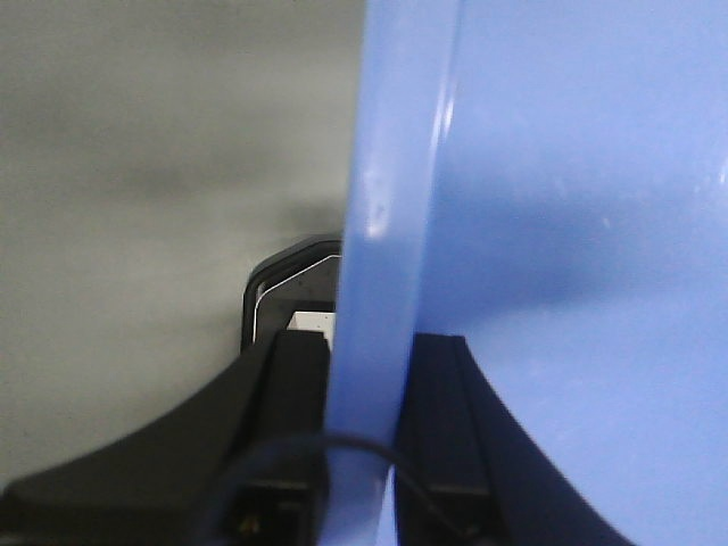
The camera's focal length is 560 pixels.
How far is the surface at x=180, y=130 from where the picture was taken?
959 mm
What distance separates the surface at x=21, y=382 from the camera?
998 mm
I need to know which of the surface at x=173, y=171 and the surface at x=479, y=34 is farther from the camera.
the surface at x=173, y=171
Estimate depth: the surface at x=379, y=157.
85 mm
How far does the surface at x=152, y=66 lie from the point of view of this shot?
943 mm
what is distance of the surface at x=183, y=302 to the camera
998 mm
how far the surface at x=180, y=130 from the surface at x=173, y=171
71 mm
